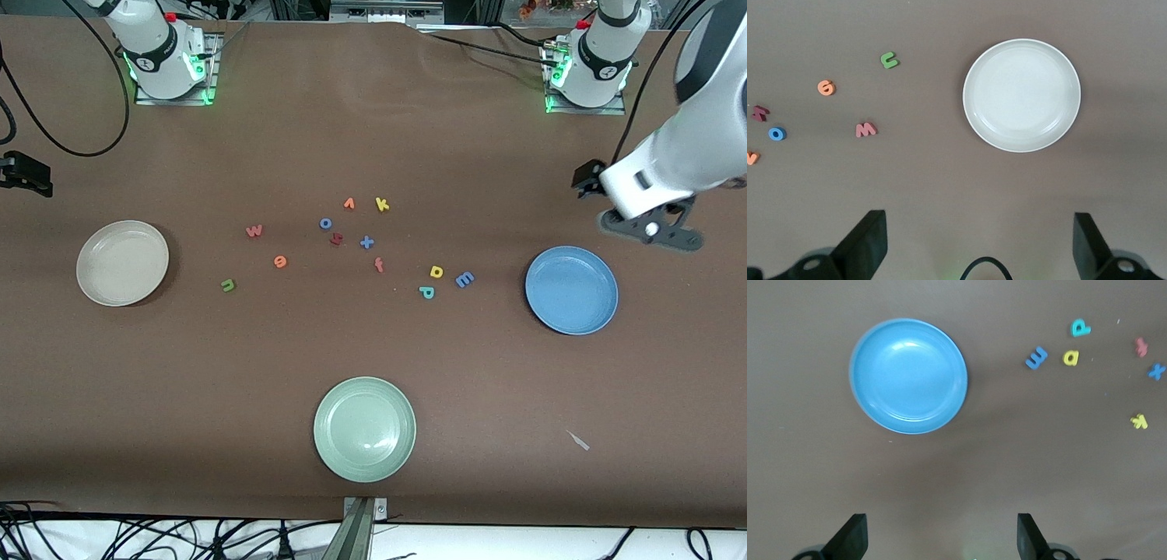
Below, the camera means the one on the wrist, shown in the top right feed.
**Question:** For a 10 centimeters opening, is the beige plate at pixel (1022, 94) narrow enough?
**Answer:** no

